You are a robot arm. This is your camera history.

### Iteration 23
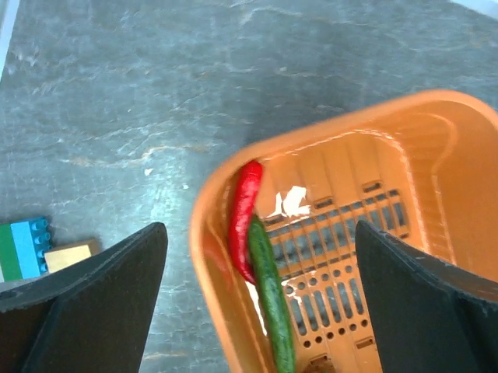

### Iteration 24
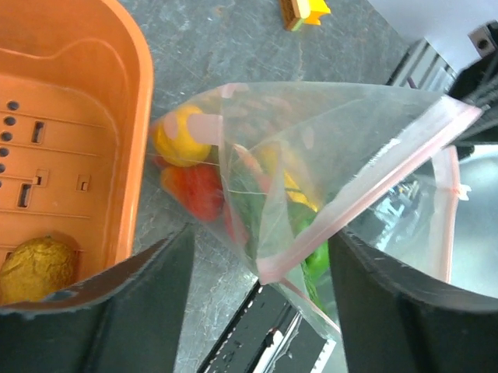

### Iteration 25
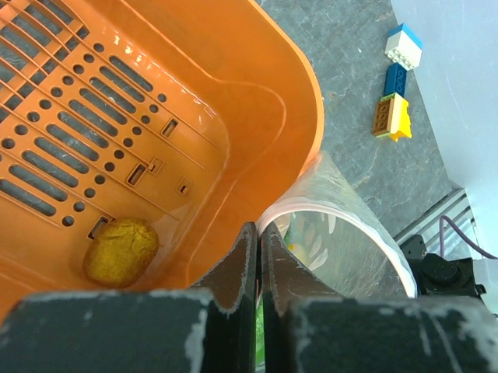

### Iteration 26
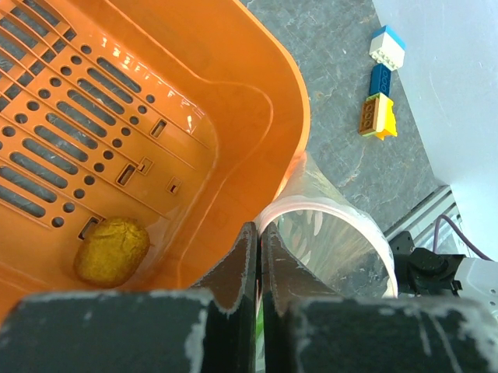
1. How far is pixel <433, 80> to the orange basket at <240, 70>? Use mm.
Straight-line distance, pixel <433, 80> to the orange basket at <240, 70>: 533 mm.
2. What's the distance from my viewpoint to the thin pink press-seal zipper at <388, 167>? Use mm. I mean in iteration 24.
From the lens, the thin pink press-seal zipper at <388, 167> is about 131 mm away.
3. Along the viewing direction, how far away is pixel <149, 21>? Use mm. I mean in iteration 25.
The depth of pixel <149, 21> is 328 mm.
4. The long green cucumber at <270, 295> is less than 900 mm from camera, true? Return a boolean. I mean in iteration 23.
true
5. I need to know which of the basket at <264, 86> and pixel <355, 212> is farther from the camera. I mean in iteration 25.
From the camera's viewpoint, the farther of the basket at <264, 86> and pixel <355, 212> is the basket at <264, 86>.
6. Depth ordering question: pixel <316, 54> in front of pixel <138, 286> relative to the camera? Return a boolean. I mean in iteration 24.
false
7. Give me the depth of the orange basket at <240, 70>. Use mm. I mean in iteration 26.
Seen from the camera, the orange basket at <240, 70> lies at a depth of 324 mm.
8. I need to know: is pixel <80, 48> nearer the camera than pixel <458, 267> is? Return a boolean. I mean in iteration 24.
true
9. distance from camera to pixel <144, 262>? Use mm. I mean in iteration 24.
Along the camera's viewing axis, pixel <144, 262> is 99 mm out.
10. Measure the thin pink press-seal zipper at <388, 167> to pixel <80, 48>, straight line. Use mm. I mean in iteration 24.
A string stretched from the thin pink press-seal zipper at <388, 167> to pixel <80, 48> would measure 277 mm.
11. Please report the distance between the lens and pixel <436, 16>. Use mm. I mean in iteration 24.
From where the picture was taken, pixel <436, 16> is about 583 mm away.
